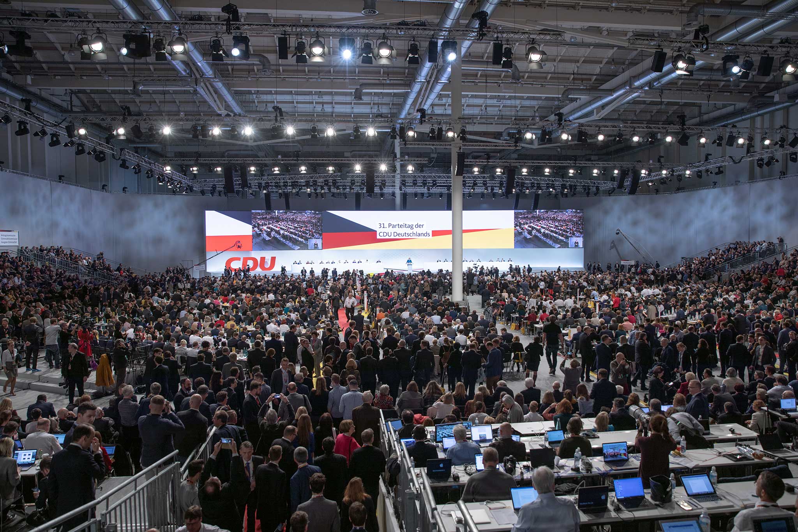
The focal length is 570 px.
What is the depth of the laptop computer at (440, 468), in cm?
521.5
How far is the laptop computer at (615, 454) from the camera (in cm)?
555.5
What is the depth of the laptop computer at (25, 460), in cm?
552.0
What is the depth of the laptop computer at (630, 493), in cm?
461.3
